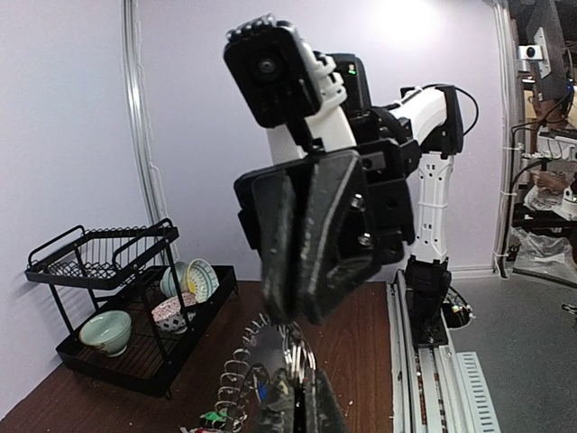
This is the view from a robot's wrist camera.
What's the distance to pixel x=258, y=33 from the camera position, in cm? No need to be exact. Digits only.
11
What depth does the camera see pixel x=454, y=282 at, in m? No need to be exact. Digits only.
0.69
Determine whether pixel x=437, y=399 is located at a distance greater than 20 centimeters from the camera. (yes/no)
Yes
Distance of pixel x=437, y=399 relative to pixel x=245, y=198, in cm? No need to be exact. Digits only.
44
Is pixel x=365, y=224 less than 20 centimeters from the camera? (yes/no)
Yes
